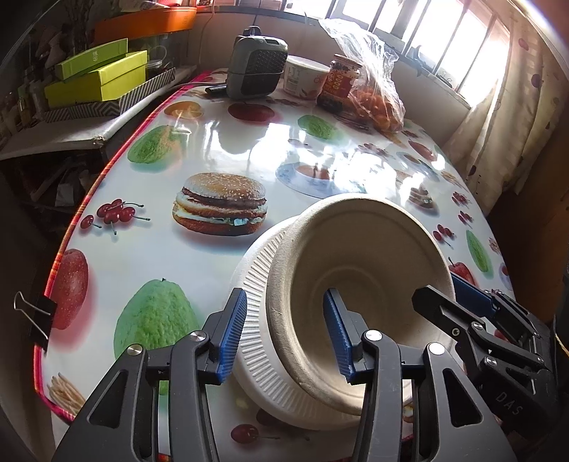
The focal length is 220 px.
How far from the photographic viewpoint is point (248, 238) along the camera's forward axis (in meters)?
0.196

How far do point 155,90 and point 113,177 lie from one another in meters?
0.317

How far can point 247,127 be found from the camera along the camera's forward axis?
299 mm

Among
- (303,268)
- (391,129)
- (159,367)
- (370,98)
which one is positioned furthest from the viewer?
(391,129)

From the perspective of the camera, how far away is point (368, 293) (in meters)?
0.156

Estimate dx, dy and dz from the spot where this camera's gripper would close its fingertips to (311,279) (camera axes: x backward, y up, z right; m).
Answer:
(-0.009, 0.008, 0.019)

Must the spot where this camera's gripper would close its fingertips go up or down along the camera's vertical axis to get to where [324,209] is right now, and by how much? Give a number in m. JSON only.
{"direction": "up", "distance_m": 0.051}

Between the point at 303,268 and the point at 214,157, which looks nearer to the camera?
the point at 303,268

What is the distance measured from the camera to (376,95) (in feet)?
1.313

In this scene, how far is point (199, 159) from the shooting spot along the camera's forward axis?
0.238m

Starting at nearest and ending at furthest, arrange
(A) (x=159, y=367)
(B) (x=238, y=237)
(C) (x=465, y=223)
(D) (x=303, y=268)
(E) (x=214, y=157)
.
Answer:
(A) (x=159, y=367)
(D) (x=303, y=268)
(B) (x=238, y=237)
(E) (x=214, y=157)
(C) (x=465, y=223)

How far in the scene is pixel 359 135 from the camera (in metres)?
0.381

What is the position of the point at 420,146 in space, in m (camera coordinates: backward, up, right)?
(-0.476, 0.255, 0.378)

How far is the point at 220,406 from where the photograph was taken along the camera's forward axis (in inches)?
4.52

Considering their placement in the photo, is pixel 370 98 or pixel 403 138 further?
pixel 403 138

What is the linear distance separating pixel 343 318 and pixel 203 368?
0.201ft

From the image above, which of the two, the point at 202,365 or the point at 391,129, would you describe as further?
the point at 391,129

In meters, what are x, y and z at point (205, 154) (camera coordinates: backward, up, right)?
(-0.244, 0.104, -0.096)

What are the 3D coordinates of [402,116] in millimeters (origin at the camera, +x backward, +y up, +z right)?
(-442, 318, 309)

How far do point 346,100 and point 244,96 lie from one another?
0.246m

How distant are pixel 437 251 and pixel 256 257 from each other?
131 mm

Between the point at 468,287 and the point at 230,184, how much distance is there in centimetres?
24.6

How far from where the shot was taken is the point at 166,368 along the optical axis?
64 mm

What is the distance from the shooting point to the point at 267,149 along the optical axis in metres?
0.276

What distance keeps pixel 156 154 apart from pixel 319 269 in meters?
0.238

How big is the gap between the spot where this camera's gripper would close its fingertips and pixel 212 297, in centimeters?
6.2

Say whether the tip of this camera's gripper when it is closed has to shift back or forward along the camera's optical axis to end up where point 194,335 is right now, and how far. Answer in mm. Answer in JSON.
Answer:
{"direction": "back", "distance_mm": 52}
